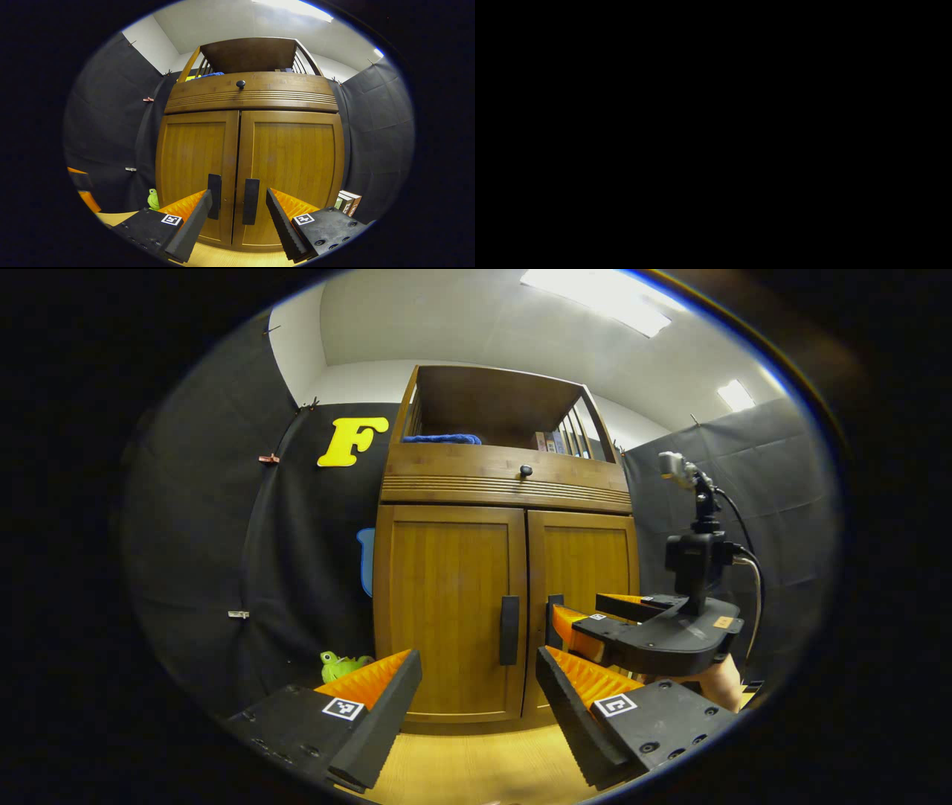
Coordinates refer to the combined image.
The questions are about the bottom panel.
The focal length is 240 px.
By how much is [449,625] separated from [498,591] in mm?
119

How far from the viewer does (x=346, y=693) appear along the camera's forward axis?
7.8 centimetres

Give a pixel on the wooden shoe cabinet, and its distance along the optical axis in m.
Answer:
(505,484), 0.478 m

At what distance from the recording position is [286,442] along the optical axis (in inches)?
31.55

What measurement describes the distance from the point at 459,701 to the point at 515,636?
0.215 metres

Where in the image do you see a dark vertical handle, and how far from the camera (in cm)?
(509, 629), 39.0 cm

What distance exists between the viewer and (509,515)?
46.6cm

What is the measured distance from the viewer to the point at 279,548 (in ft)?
2.379

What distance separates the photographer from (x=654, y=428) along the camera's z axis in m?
1.747

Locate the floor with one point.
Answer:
[484,767]

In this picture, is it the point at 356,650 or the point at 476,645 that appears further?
the point at 356,650

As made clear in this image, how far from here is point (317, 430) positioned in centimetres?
87.3

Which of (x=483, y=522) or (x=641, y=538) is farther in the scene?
(x=641, y=538)

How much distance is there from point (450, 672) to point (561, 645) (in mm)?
223

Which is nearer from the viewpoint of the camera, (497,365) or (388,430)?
(388,430)

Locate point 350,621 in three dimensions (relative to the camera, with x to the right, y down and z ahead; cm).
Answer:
(-47.4, 35.4, 79.0)

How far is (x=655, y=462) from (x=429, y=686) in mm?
1650

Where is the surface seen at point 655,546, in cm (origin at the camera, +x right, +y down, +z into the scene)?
(104.2, 3.8, 106.9)

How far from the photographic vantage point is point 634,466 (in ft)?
4.087

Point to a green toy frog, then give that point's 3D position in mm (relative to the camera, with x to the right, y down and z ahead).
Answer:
(338,665), at (-327, 345, 438)

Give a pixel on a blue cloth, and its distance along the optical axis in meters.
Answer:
(440, 438), 0.542 meters

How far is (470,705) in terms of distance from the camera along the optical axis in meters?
0.392
